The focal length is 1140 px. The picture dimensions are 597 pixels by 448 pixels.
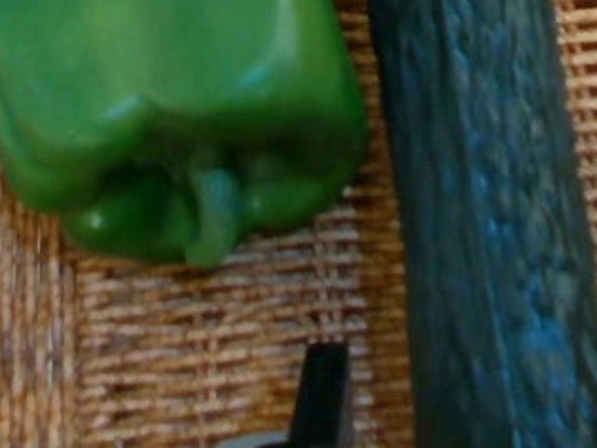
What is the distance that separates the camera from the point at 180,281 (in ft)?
0.828

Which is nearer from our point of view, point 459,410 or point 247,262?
point 459,410

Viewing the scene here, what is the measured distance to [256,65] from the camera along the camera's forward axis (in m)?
0.194

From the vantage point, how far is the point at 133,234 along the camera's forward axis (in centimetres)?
22.9

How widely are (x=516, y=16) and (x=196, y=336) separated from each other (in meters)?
0.097

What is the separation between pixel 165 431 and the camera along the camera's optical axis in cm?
24.4

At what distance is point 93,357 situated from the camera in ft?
0.821

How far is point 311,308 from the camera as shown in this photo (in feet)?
0.807

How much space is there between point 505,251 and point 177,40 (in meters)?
0.067

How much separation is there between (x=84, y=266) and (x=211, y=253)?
0.135ft

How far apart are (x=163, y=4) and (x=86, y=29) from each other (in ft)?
0.046

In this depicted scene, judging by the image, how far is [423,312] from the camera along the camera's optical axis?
0.206 m

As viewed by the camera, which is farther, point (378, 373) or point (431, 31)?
point (378, 373)

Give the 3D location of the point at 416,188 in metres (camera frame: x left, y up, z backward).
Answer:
(-0.021, 0.006, -0.208)

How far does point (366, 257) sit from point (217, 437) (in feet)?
0.160

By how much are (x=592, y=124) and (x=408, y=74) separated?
2.25 inches

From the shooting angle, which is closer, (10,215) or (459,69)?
(459,69)

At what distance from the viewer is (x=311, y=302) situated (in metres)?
0.247

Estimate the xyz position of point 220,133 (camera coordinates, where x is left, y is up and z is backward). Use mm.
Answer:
(13, 16, -200)

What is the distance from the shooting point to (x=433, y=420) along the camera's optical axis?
202mm

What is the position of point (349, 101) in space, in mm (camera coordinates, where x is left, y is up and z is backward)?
(-9, 22, -208)
